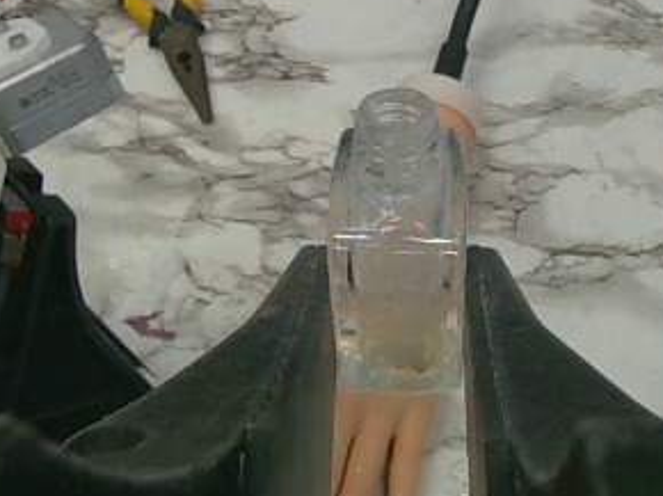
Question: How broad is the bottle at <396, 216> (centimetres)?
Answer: about 1.9 centimeters

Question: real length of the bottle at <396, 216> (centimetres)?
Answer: about 4.7 centimeters

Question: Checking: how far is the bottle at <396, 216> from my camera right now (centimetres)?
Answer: about 12.9 centimeters

